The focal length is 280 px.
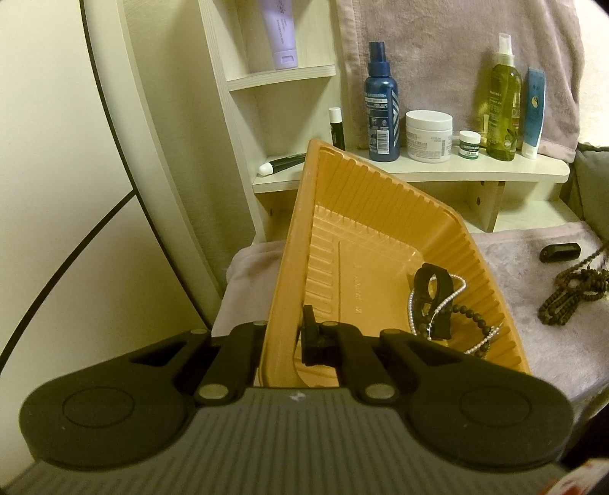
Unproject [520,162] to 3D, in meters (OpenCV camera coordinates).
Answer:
(0.308, -0.109, 0.291)

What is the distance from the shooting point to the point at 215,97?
336 mm

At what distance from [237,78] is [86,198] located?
0.811 ft

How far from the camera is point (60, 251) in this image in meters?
0.250

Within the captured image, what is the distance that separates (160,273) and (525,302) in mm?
529

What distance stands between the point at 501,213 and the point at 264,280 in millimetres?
375

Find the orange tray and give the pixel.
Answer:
(365, 228)

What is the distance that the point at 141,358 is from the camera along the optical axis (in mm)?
63

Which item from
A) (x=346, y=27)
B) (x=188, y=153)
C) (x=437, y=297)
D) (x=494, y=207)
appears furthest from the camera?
(x=188, y=153)

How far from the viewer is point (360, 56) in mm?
287

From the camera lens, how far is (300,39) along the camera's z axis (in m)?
0.292

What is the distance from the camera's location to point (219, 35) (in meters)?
0.229

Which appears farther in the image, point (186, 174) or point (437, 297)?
point (186, 174)

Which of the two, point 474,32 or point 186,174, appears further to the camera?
point 186,174

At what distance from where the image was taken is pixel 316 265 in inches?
9.14

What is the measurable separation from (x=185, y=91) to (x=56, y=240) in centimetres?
26.1

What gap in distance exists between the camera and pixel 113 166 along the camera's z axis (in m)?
0.340

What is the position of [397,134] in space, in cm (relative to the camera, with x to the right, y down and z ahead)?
(11.8, -12.6, 30.6)
